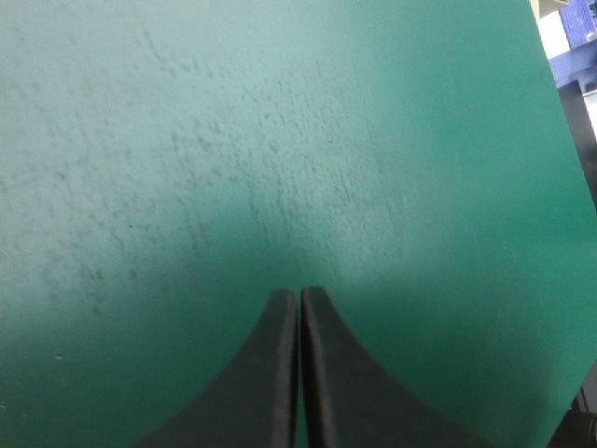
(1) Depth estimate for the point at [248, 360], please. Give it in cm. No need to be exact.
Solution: 8 centimetres.
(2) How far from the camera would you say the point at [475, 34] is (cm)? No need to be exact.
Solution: 62 centimetres.
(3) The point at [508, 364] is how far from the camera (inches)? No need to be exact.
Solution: 20 inches.
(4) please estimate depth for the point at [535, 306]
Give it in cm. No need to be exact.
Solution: 57 centimetres.
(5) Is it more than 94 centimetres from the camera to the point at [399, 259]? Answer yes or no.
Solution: No.
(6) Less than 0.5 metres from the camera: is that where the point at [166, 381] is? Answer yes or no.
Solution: Yes.
